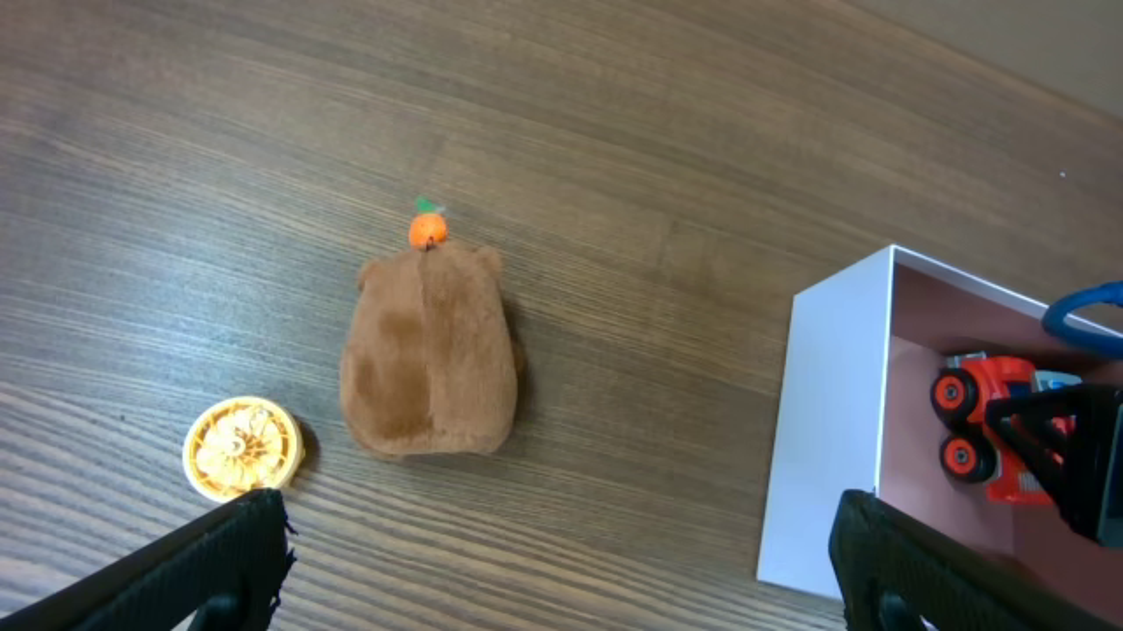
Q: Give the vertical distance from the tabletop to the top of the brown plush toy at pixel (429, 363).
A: Its top is 7.9 cm up.
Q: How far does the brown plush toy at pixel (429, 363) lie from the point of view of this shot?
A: It's 25.2 cm away.
